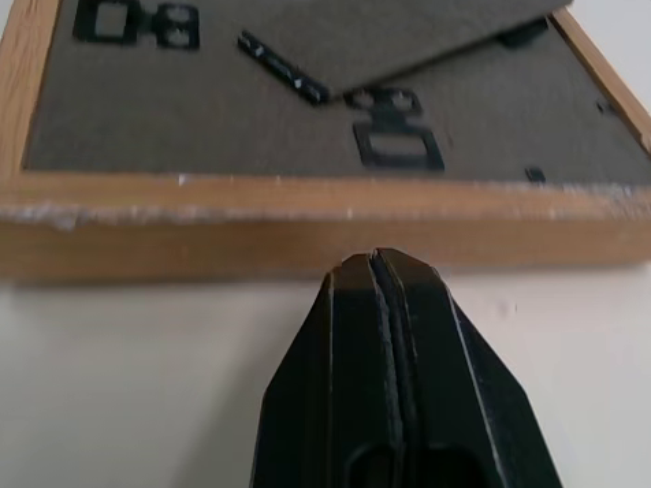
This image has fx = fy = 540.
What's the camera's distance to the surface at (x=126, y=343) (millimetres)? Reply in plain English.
The z-distance from the camera to the surface at (x=126, y=343) is 107 mm.

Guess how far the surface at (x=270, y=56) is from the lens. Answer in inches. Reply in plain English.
The camera sees the surface at (x=270, y=56) at a depth of 5.2 in.

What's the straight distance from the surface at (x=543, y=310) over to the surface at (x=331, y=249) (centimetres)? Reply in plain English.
Measured in 3D, the distance from the surface at (x=543, y=310) to the surface at (x=331, y=249) is 6.3 cm.

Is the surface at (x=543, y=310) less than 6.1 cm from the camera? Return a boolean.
false

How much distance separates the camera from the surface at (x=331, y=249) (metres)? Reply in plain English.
Seen from the camera, the surface at (x=331, y=249) lies at a depth of 0.108 m.

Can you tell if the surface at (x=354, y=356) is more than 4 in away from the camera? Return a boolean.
false

